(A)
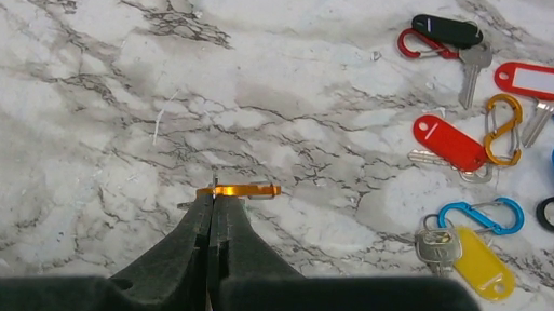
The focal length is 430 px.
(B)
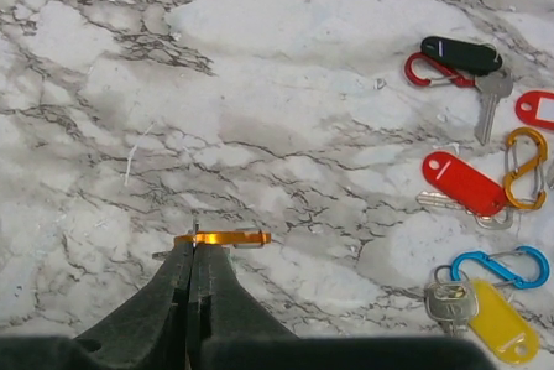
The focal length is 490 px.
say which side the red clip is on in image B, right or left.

right

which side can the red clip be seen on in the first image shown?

right

